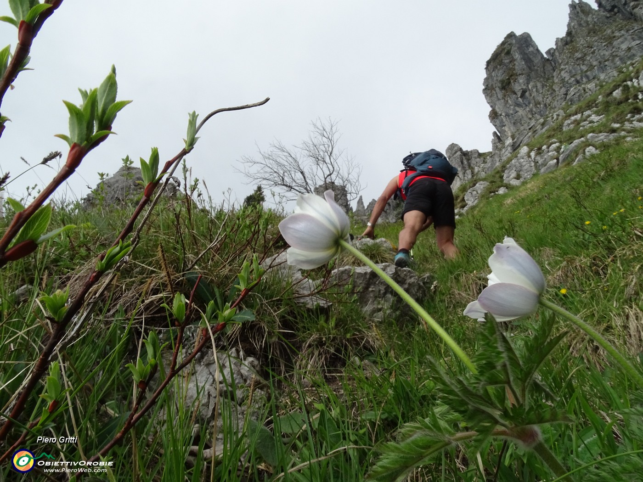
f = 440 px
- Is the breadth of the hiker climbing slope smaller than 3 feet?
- yes
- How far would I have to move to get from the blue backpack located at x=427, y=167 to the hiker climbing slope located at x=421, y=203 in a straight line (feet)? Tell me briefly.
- It's about 1.0 feet.
